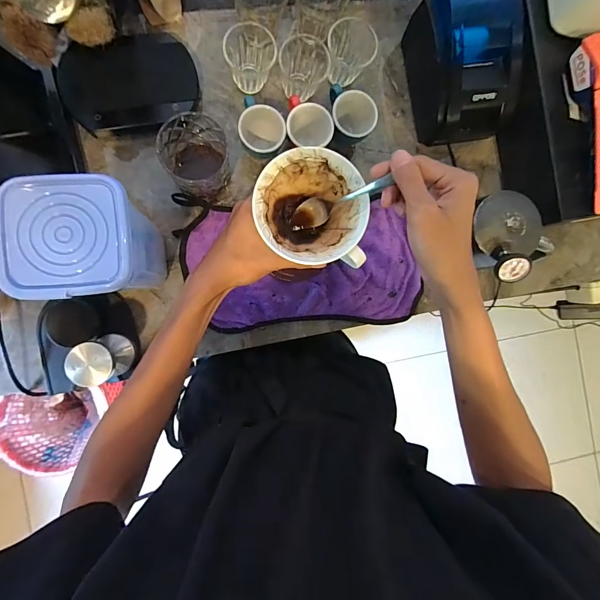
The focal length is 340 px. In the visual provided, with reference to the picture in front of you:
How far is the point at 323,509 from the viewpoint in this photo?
0.25 meters

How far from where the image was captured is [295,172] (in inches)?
13.88

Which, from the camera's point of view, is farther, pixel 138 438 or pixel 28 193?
pixel 138 438

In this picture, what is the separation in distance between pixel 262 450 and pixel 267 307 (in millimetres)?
236

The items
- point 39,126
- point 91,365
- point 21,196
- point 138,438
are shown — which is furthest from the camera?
point 39,126

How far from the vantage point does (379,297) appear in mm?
537

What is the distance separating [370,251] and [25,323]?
501mm

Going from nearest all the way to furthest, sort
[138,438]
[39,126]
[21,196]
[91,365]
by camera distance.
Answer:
[21,196] < [138,438] < [91,365] < [39,126]

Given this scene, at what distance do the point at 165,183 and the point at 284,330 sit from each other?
27.4 centimetres

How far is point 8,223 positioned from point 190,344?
18.8cm

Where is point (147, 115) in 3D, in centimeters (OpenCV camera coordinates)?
(-24.5, -29.7, 54.1)

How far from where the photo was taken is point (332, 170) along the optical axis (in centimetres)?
34.9

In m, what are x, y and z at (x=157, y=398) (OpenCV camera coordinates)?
(-0.144, 0.099, 0.345)

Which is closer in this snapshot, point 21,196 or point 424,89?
point 21,196

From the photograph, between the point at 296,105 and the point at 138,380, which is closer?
the point at 138,380

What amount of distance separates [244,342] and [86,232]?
0.27 meters

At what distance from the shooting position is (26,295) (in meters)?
0.28

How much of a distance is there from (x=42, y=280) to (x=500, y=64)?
2.025ft

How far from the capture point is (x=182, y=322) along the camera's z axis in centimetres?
34.0

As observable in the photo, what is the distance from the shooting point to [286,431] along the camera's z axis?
33.8 centimetres

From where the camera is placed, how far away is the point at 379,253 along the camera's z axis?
21.00 inches

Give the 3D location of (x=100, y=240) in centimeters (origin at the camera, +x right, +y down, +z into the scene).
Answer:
(-17.8, -5.3, 30.1)

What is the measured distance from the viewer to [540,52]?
0.46m
